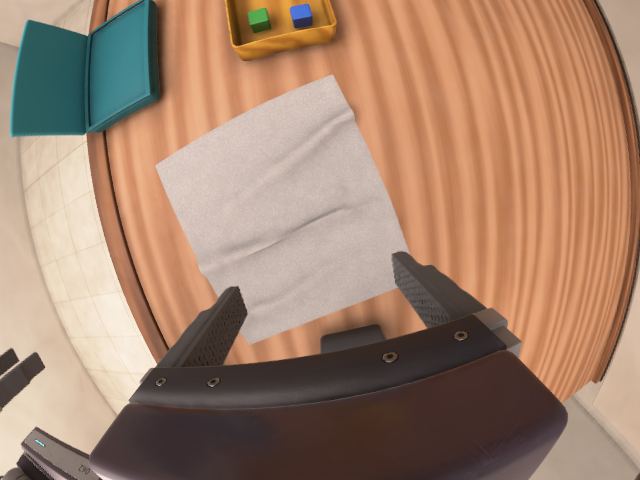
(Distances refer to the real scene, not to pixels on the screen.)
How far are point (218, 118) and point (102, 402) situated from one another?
254.1 cm

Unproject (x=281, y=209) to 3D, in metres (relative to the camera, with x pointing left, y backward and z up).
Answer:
(0.053, -0.358, 0.042)

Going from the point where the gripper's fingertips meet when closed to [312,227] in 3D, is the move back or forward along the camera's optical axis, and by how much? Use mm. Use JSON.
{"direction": "forward", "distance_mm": 176}

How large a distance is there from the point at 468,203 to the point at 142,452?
43.3cm

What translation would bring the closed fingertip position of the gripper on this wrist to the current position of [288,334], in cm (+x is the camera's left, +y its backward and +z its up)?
(4.9, -21.9, -12.0)

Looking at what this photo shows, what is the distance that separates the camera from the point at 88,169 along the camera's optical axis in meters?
1.037

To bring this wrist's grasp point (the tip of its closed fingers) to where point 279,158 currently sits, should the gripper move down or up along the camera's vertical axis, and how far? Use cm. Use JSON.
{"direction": "up", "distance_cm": 14.2}

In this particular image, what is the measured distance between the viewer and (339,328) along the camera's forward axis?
0.400 meters

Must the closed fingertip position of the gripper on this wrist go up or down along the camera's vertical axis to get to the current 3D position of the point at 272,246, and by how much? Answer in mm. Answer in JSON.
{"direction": "up", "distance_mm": 23}

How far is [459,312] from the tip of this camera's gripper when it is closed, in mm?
110

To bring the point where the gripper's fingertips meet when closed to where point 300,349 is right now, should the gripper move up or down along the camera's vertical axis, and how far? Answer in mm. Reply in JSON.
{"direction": "down", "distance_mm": 149}

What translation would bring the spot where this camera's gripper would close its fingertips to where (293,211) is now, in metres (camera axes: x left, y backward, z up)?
(0.034, -0.176, 0.072)

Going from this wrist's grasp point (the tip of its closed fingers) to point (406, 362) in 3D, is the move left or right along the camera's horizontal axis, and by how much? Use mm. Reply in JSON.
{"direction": "right", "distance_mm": 24}

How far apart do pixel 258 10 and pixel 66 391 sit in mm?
2484

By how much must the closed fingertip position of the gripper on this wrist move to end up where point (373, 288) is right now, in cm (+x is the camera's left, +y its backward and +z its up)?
(-8.3, -20.2, -4.0)

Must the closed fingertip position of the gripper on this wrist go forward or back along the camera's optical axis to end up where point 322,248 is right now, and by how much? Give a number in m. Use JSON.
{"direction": "forward", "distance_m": 0.188}

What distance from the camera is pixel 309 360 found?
6.9 centimetres

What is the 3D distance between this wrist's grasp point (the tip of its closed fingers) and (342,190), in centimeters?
19.9

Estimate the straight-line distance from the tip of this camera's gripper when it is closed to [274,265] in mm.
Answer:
203

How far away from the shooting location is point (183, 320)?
1.305 ft
